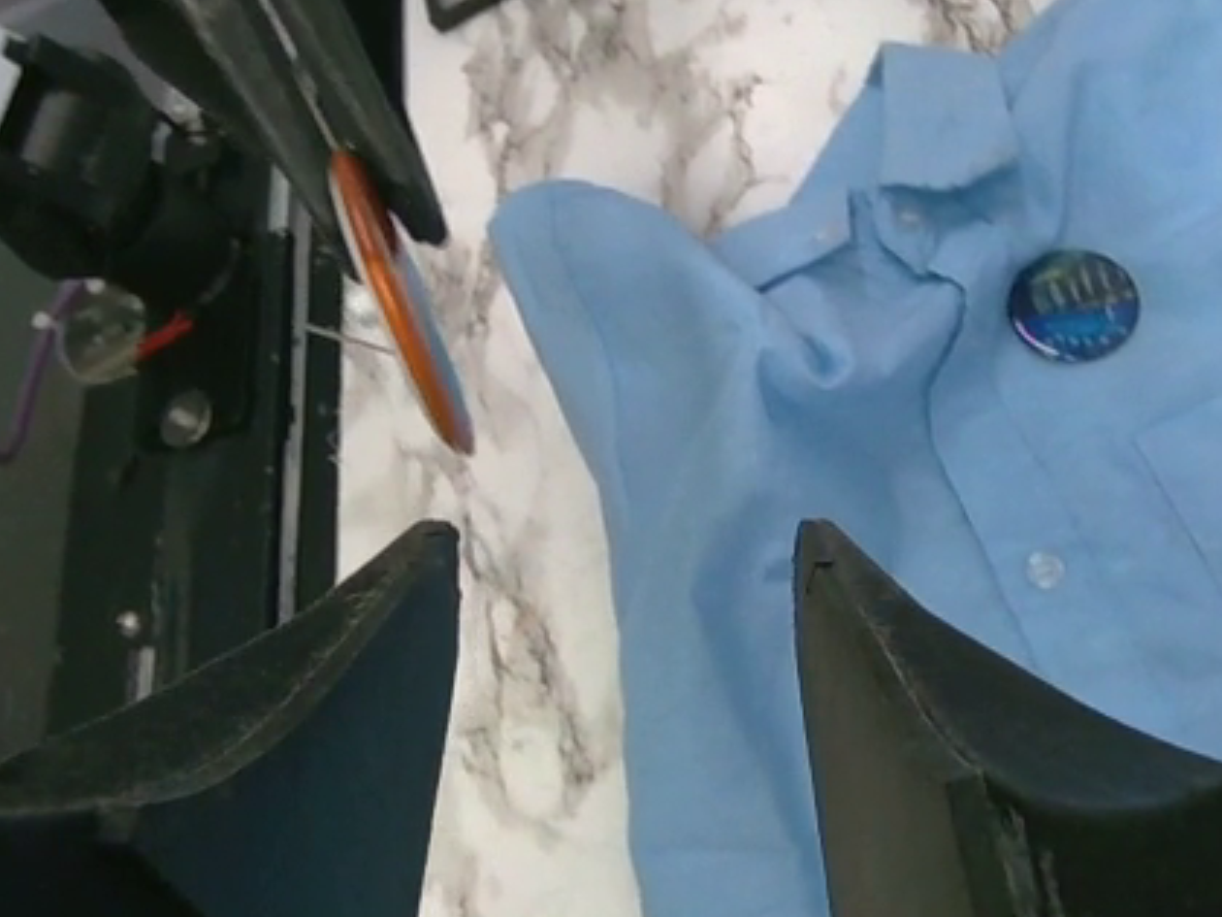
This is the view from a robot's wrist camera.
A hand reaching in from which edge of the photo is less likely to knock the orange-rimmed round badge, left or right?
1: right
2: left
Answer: 1: right
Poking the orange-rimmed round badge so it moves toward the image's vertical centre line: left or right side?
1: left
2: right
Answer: 1: left
